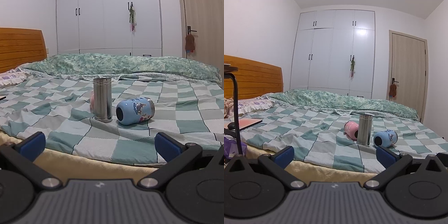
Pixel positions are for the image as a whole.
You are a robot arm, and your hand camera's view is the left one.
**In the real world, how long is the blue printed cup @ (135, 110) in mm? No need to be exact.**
130 millimetres

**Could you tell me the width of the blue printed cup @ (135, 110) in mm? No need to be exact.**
81 millimetres

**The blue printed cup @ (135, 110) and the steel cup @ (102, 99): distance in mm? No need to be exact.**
115 millimetres

